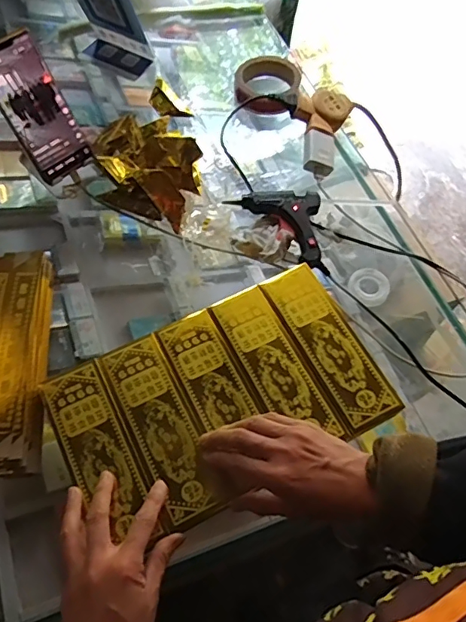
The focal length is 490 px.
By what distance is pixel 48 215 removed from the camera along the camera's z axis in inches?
28.55

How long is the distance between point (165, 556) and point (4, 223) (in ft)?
1.68

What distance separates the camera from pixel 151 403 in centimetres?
49.7

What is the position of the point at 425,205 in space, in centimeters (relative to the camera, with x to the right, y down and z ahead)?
(64.2, -34.9, 165.1)

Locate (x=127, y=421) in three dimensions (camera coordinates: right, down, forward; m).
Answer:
(-0.105, 0.110, 0.487)

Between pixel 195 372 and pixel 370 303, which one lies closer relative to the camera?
pixel 195 372

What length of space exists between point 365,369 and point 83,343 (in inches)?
13.45

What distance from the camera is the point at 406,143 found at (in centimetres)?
178.8

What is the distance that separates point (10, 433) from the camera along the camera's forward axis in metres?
0.48

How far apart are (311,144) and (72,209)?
36.4 centimetres

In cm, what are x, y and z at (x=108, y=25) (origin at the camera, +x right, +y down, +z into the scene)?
(-19.2, -44.2, 76.8)

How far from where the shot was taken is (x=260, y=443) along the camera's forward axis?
1.418 feet

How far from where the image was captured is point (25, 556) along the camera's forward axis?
49.5 cm

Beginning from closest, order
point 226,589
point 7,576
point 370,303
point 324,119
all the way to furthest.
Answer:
point 7,576
point 370,303
point 324,119
point 226,589

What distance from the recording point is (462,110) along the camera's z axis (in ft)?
5.98

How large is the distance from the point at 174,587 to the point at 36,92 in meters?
1.01

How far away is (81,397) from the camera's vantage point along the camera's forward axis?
497 millimetres

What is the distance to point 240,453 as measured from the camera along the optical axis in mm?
435

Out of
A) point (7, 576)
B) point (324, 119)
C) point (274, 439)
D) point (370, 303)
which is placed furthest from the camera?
point (324, 119)

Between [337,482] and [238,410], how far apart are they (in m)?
0.13

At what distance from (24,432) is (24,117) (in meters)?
0.37

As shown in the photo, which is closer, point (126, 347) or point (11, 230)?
point (126, 347)

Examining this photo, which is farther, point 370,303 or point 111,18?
point 111,18
